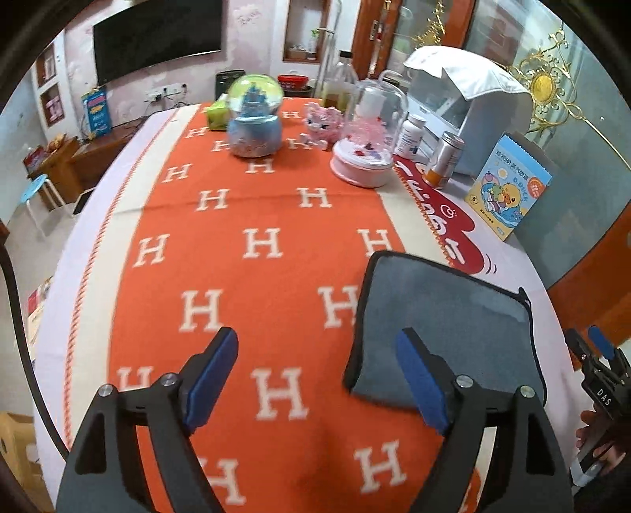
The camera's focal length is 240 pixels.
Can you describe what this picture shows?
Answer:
Black gripper arms with blue pads reach over a table covered with an orange cloth patterned with white H letters, with a grey cloth pouch or mat, snow globes, bottles and a cartoon box on it, and a TV on the wall behind.
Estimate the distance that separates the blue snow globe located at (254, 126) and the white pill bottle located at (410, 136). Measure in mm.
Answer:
319
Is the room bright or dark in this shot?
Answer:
The room is brightly lit, and the table is easy to see.
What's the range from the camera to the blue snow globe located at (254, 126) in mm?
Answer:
347
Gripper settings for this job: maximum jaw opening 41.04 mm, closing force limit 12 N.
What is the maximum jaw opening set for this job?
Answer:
The maximum jaw opening is set to 41.04 mm.
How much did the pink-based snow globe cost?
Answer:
Can't tell from the photo.
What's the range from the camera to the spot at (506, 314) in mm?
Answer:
265
